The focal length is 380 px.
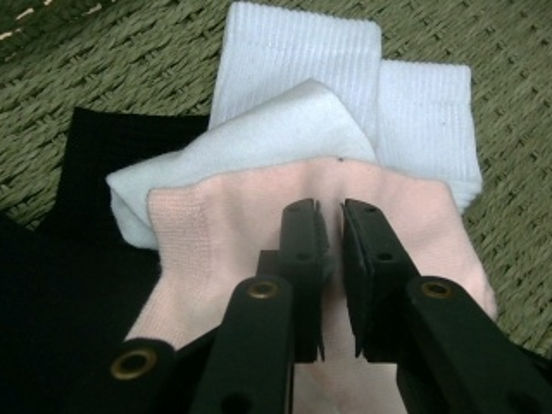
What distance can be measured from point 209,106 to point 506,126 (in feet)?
0.497

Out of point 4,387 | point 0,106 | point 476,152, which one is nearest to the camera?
point 4,387

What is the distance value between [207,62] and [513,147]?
0.519ft

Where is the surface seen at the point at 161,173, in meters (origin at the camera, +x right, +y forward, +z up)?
(-0.035, 0.117, 0.010)

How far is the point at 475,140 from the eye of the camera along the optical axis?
18.3 centimetres

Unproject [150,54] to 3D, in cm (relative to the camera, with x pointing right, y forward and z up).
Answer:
(-5.6, 17.1, 6.9)

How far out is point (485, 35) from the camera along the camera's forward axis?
19.6cm

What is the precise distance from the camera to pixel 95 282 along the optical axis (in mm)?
139

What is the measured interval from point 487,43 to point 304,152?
14.4cm

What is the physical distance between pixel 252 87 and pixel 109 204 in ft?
0.249

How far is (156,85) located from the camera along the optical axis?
169mm

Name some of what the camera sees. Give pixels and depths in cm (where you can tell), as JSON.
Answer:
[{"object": "black cloth", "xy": [6, 285], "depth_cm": 13.7}, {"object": "pink sock", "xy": [273, 233]}]

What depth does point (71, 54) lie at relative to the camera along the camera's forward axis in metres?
0.166

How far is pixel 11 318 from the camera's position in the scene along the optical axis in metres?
0.137

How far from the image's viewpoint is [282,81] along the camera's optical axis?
0.164 meters

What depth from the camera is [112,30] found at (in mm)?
170

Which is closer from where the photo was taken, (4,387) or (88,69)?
(4,387)

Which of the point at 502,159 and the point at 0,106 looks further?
the point at 502,159
